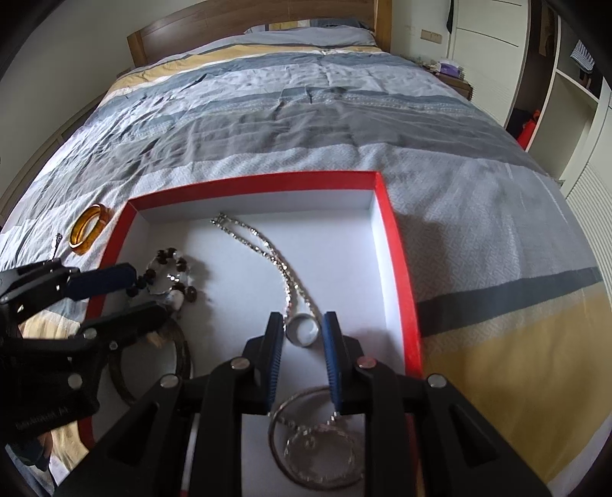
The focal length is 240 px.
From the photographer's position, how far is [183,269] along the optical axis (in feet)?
0.51

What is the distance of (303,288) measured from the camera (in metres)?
0.15

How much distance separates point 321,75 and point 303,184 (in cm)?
49.4

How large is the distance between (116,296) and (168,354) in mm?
67

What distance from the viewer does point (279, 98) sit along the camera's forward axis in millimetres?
351

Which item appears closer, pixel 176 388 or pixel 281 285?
pixel 176 388

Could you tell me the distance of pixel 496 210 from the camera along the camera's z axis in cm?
17.0

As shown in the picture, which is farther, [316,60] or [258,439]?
[316,60]

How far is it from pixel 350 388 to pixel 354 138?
253mm

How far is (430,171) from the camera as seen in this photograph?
8.14 inches

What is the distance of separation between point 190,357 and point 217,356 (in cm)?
1.9

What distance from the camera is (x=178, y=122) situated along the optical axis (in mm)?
348

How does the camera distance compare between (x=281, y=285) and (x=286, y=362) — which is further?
(x=281, y=285)

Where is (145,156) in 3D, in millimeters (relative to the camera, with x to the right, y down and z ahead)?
(-249, -160, 286)

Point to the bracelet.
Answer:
(168, 278)

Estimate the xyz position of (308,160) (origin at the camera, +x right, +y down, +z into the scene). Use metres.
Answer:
(0.005, -0.095, 0.218)

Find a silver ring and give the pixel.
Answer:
[302, 329]

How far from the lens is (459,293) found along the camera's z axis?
0.431ft

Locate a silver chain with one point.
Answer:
[264, 249]

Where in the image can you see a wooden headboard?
[249,23]

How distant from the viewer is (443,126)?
0.28 meters
